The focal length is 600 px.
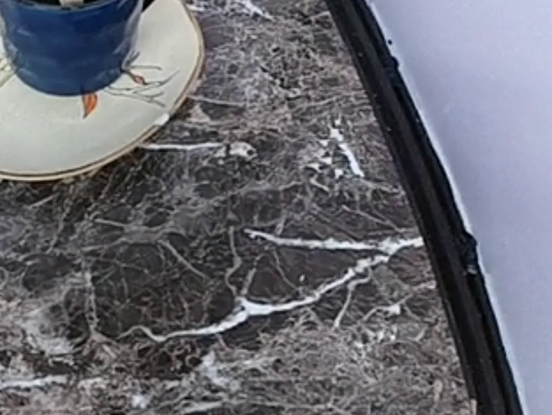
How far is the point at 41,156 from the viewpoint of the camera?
0.34 metres

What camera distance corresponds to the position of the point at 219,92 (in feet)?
1.50

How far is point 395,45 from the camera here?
19.98 inches

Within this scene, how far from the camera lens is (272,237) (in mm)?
398

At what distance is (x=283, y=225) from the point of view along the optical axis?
0.41 metres

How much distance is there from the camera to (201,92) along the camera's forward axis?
0.45m

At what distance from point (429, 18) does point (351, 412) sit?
301 millimetres

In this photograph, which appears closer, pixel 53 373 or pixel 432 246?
pixel 53 373

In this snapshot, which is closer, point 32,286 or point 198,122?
point 32,286

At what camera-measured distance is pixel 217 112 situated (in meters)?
0.45

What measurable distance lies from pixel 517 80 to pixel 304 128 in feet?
0.54

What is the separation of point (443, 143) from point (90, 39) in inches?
11.06

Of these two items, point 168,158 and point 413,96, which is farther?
point 413,96

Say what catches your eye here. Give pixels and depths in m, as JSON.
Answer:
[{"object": "blue cup", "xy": [69, 50], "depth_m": 0.318}]

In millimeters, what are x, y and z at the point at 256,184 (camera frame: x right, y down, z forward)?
(-13, -16, 418)

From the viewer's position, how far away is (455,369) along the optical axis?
37.8 cm

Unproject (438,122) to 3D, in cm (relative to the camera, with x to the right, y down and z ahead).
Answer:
(13.0, -6.7, 46.9)

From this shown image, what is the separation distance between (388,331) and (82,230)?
0.676 ft
